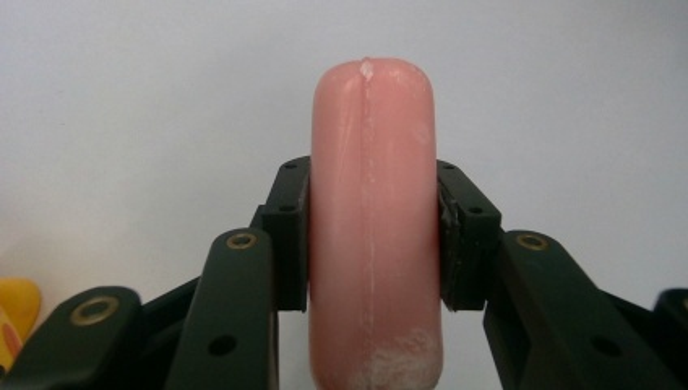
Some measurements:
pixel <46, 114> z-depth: 205 millimetres
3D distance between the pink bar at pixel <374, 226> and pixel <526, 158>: 179 millimetres
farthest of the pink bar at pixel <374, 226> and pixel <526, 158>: Pixel <526, 158>
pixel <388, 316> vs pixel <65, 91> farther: Pixel <65, 91>
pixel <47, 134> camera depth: 202 millimetres
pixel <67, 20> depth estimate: 225 millimetres
